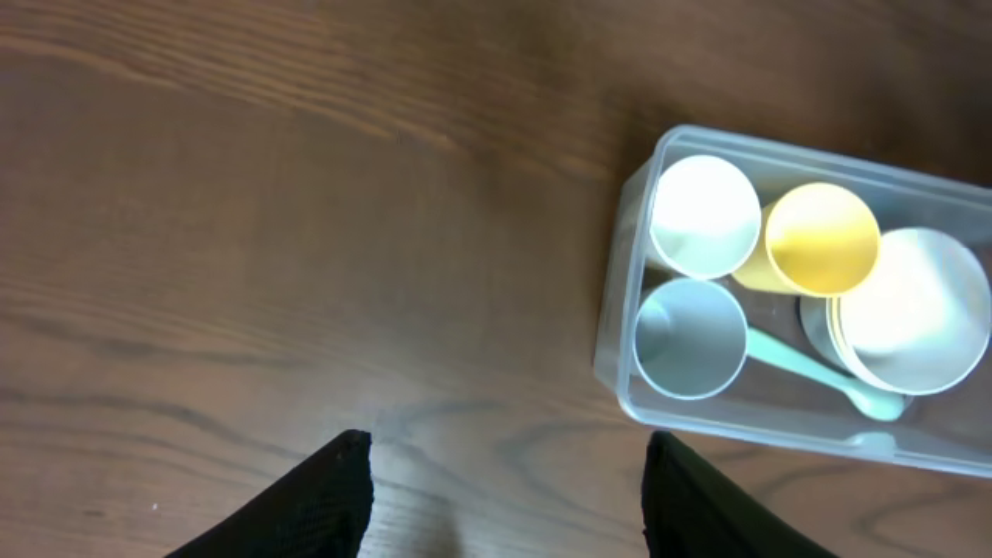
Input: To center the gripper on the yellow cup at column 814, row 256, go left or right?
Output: Right, no doubt.
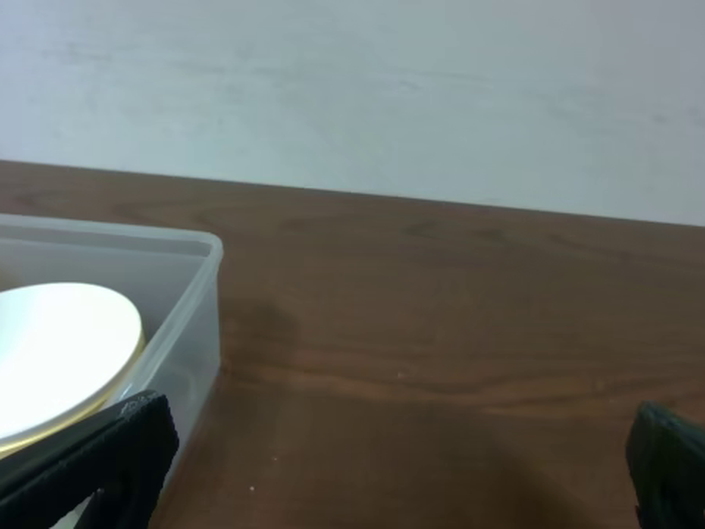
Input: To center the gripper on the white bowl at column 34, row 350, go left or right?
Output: Left, no doubt.
